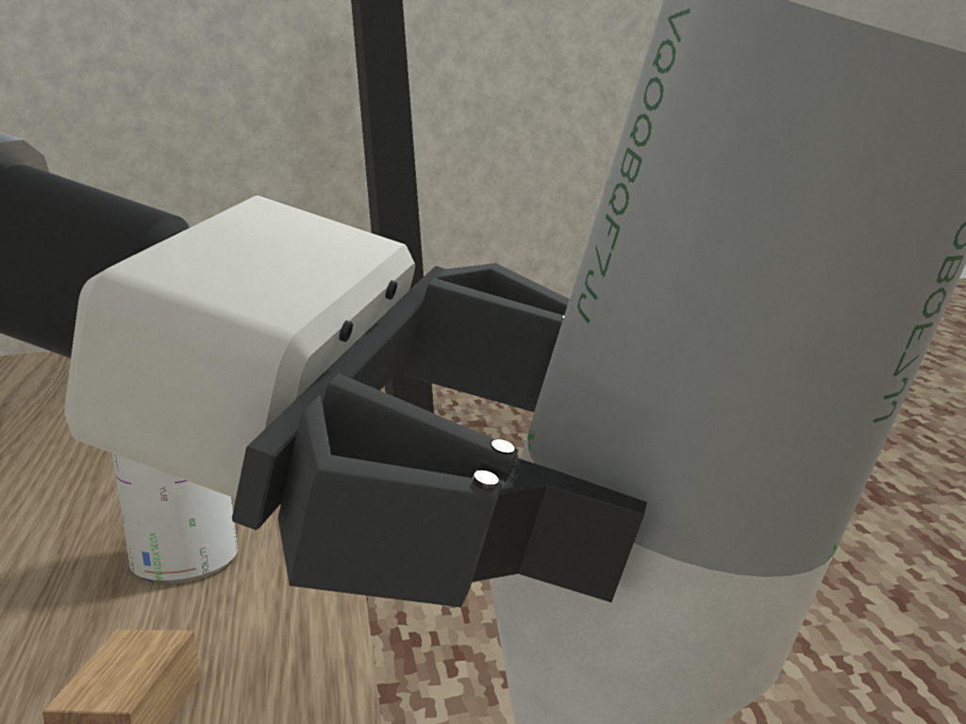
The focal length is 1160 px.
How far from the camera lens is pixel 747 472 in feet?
0.76

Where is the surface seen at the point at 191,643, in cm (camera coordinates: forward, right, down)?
(76.0, -19.2, 18.5)

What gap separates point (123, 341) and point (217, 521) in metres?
0.70

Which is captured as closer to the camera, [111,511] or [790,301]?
[790,301]

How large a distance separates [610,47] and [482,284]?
4865 millimetres

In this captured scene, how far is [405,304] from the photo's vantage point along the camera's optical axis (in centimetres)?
30.7

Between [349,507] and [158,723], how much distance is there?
56.1cm

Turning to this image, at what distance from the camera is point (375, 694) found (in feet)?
2.44

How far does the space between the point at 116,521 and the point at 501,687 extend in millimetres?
1453

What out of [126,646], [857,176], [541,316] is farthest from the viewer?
[126,646]

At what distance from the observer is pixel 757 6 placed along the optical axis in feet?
0.67

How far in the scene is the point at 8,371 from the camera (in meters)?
1.61

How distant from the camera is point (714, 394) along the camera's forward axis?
0.740ft

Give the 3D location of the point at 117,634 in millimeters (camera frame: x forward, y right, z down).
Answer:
(764, -241, 180)

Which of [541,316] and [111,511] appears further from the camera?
[111,511]

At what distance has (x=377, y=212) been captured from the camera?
10.628ft

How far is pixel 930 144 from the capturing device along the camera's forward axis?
8.07 inches

